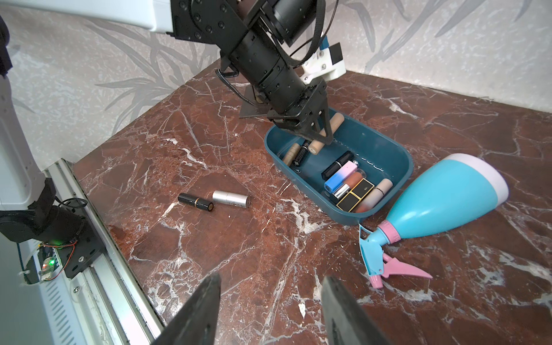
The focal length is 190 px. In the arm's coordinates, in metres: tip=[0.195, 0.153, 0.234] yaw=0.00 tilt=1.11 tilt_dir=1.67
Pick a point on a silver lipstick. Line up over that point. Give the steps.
Silver lipstick: at (231, 199)
Where the gripper would land: (301, 314)
Offset right in the image ≈ -0.119 m
Offset up in the image ≈ 0.175 m
Image right, in the arm's axes = (cos(yaw), sin(yaw)) = (cos(0.00), sin(0.00)) = (1.000, 0.000)
Image up, in the arm's axes = (-sin(yaw), cos(yaw)) = (0.000, 1.000)
Move = offset right · image right + offset up · image up = -0.119 · (1.000, 0.000) + 0.175 · (0.000, 1.000) = (-0.119, 0.175) m
Goal = tip + move = (0.195, 0.153) + (-0.119, 0.175) = (0.076, 0.328) m
Distance to move = √((-0.119)² + 0.175²) = 0.212 m
Lined up to begin with (within 0.02 m)? 0.212 ≥ 0.02, so no
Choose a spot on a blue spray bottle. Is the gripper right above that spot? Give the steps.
Blue spray bottle: at (442, 197)
Where the gripper would land: (301, 314)
Offset right in the image ≈ 0.205 m
Offset up in the image ≈ 0.118 m
Image right, in the arm's axes = (cos(yaw), sin(yaw)) = (cos(0.00), sin(0.00)) = (1.000, 0.000)
Image up, in the arm's axes = (-sin(yaw), cos(yaw)) = (0.000, 1.000)
Move = offset right · image right + offset up · image up = 0.205 · (1.000, 0.000) + 0.118 · (0.000, 1.000) = (0.205, 0.118) m
Goal = tip + move = (0.195, 0.153) + (0.205, 0.118) = (0.400, 0.271) m
Distance to move = √(0.205² + 0.118²) = 0.237 m
Lined up (within 0.02 m)? 0.237 ≥ 0.02, so no
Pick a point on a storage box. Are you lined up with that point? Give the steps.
Storage box: at (379, 146)
Where the gripper would land: (301, 314)
Offset right in the image ≈ 0.167 m
Offset up in the image ≈ 0.235 m
Image right, in the arm's axes = (cos(yaw), sin(yaw)) = (cos(0.00), sin(0.00)) = (1.000, 0.000)
Image up, in the arm's axes = (-sin(yaw), cos(yaw)) = (0.000, 1.000)
Move = offset right · image right + offset up · image up = 0.167 · (1.000, 0.000) + 0.235 · (0.000, 1.000) = (0.167, 0.235) m
Goal = tip + move = (0.195, 0.153) + (0.167, 0.235) = (0.362, 0.388) m
Distance to move = √(0.167² + 0.235²) = 0.288 m
Lined up (within 0.02 m)? 0.288 ≥ 0.02, so no
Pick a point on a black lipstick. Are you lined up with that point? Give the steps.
Black lipstick: at (195, 202)
Where the gripper would land: (301, 314)
Offset right in the image ≈ -0.195 m
Offset up in the image ≈ 0.176 m
Image right, in the arm's axes = (cos(yaw), sin(yaw)) = (cos(0.00), sin(0.00)) = (1.000, 0.000)
Image up, in the arm's axes = (-sin(yaw), cos(yaw)) = (0.000, 1.000)
Move = offset right · image right + offset up · image up = -0.195 · (1.000, 0.000) + 0.176 · (0.000, 1.000) = (-0.195, 0.176) m
Goal = tip + move = (0.195, 0.153) + (-0.195, 0.176) = (0.000, 0.329) m
Distance to move = √((-0.195)² + 0.176²) = 0.263 m
Lined up (within 0.02 m)? 0.263 ≥ 0.02, so no
